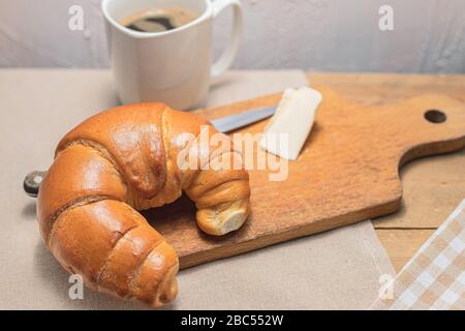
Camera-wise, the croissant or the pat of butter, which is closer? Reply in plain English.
The nearer one is the croissant.

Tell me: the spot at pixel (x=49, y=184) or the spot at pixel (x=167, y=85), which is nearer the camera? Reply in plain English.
The spot at pixel (x=49, y=184) is closer to the camera.

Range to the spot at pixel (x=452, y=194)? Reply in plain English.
Roughly 693 mm.

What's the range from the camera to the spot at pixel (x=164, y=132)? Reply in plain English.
About 619 mm.

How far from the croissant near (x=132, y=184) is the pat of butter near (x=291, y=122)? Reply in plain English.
Approximately 160 mm.

